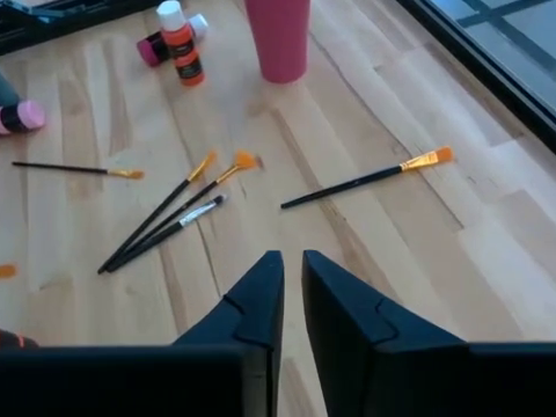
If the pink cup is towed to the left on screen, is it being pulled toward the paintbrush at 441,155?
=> No
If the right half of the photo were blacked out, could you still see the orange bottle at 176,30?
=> Yes
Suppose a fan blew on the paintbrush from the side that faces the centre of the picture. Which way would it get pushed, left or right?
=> Right
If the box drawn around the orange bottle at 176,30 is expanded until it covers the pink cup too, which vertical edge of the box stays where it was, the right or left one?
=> Left
